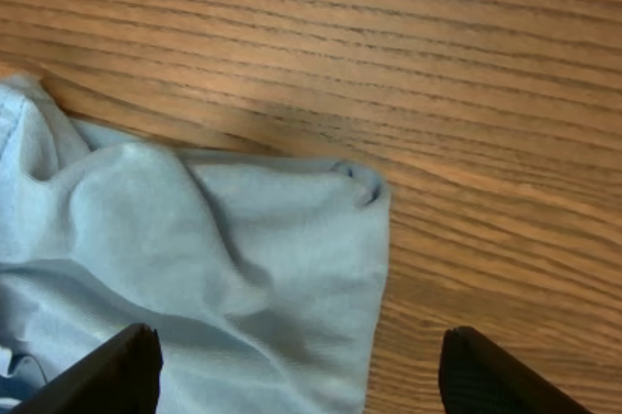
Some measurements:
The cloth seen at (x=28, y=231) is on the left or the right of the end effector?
left
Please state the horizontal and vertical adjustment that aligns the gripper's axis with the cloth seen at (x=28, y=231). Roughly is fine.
10 cm to the left / 2 cm down
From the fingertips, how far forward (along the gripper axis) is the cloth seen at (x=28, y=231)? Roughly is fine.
about 8 cm
